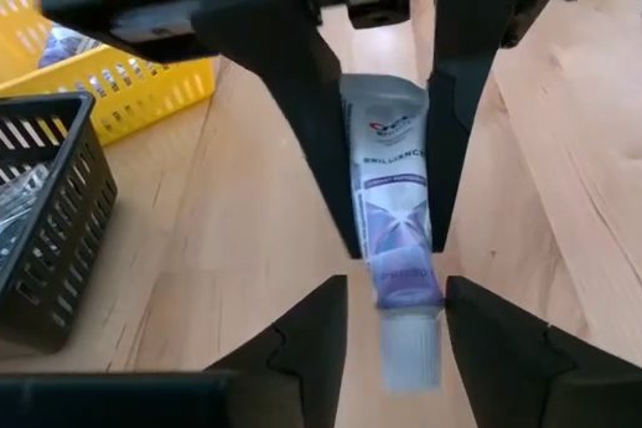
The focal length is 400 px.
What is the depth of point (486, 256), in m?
0.181
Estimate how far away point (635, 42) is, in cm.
27.8
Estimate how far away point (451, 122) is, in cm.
10.8
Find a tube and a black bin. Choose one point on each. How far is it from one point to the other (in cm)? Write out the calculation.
Tube: pixel (386, 103), depth ≈ 11.7 cm
Black bin: pixel (27, 130), depth ≈ 18.0 cm
Gap across the image ≈ 15.9 cm
Depth gap = 18.0 - 11.7 = 6.3 cm
Straight-line distance = sqrt(gap across the image^2 + depth gap^2) = sqrt(15.9^2 + 6.3^2) = 17.1 cm
